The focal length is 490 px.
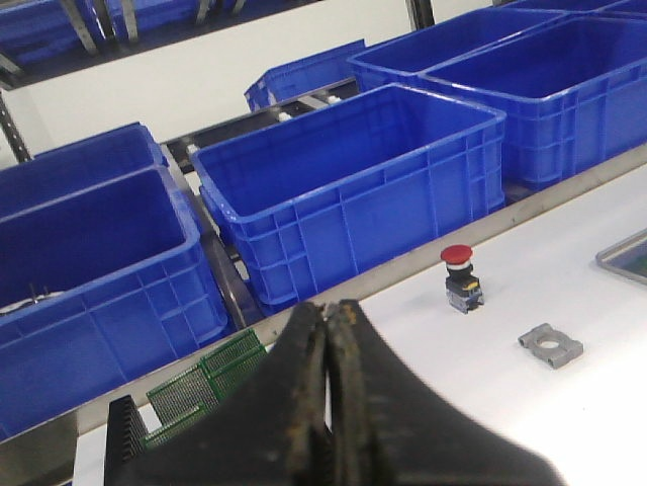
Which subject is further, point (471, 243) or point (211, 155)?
point (211, 155)

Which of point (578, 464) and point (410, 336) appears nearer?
point (578, 464)

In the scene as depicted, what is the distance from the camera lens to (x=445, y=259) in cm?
59.5

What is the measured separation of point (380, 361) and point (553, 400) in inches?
17.52

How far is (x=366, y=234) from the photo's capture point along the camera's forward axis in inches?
27.19

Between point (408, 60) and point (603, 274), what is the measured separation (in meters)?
0.858

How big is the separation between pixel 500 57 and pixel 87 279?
910 mm

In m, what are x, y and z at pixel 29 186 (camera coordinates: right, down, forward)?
(-0.625, -0.072, 1.062)

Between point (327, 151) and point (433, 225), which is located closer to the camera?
point (433, 225)

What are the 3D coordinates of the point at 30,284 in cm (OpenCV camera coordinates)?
(-47.9, 10.3, 81.7)

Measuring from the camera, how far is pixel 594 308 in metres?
0.557

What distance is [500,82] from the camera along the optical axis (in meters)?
1.065

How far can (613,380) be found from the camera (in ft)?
1.512

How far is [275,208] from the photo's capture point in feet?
2.010

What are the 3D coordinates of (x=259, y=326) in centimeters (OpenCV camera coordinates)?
(-8.7, 14.1, 66.2)

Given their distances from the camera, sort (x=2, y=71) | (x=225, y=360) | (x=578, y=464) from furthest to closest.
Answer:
(x=2, y=71) → (x=225, y=360) → (x=578, y=464)

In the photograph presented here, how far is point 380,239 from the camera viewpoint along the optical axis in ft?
2.313

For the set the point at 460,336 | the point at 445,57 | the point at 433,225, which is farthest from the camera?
the point at 445,57

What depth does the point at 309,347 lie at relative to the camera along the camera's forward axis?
0.097 m

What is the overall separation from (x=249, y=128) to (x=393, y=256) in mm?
945

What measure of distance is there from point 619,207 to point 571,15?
1.824 ft

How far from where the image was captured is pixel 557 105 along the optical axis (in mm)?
740

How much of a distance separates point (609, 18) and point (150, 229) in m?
0.990
